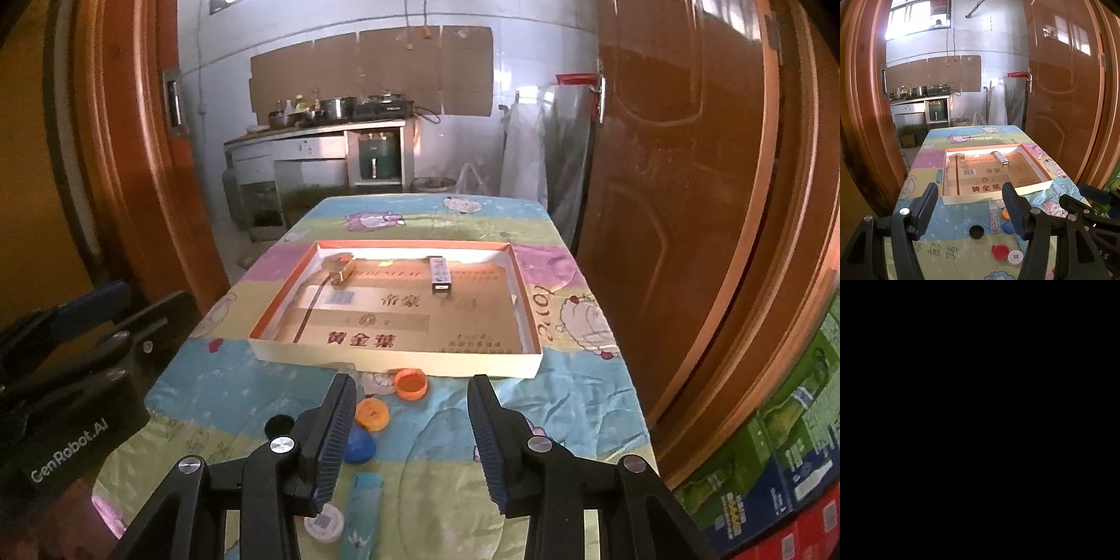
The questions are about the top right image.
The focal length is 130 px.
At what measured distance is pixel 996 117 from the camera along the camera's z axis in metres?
1.635

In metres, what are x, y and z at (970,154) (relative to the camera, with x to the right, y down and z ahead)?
(-0.035, 0.053, 0.490)

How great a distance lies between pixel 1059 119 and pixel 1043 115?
0.730ft

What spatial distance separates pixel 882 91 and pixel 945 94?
4.912 ft

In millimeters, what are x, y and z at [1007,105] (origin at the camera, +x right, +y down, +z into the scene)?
(413, -516, 1907)

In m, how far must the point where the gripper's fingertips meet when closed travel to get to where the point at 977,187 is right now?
0.228

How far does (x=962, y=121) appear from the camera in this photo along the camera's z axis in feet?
6.888

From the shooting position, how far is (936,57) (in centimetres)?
182.0

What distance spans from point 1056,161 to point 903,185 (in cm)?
88.3

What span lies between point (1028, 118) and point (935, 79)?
1.619m

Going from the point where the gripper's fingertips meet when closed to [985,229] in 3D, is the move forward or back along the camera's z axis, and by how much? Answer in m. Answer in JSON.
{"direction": "forward", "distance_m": 0.103}

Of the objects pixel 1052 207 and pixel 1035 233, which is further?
pixel 1052 207

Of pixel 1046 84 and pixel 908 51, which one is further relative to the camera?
pixel 908 51

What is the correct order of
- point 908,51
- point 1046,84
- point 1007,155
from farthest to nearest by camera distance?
point 908,51
point 1046,84
point 1007,155

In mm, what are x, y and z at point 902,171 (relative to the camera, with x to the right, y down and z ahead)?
(-238, 93, 347)

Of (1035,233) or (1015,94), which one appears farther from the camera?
(1015,94)

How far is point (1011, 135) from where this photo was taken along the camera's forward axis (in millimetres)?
677

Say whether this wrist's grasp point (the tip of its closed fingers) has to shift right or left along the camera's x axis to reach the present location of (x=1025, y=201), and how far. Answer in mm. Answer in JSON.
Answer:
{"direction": "right", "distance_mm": 43}

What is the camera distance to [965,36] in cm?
174.4

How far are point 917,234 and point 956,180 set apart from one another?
311mm

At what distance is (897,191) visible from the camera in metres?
0.304

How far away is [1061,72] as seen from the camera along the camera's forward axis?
646mm

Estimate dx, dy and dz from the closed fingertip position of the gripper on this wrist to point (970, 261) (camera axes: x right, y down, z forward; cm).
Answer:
(-0.3, 17.0, 3.4)

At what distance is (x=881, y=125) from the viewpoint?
0.832 feet

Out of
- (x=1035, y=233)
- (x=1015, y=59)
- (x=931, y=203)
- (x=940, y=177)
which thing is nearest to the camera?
(x=1035, y=233)

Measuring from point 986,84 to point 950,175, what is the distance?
6.815ft

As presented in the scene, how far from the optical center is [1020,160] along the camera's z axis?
0.456m
